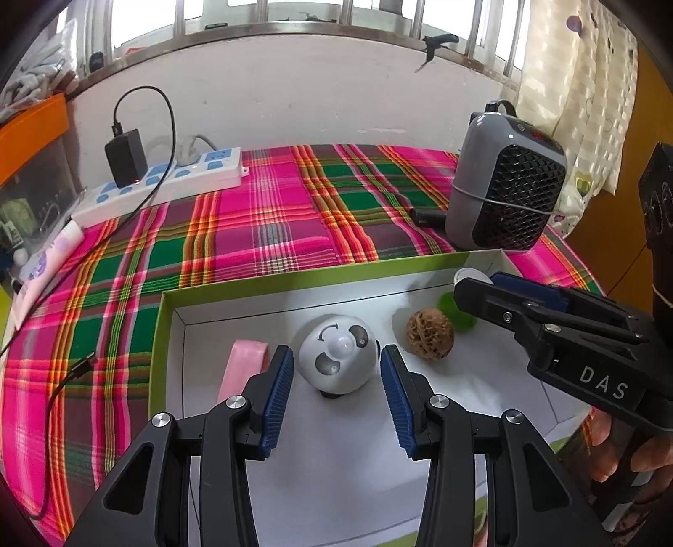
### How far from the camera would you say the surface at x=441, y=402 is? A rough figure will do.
7 cm

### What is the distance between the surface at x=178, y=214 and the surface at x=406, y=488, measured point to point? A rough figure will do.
30 cm

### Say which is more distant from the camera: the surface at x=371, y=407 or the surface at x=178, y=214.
the surface at x=178, y=214

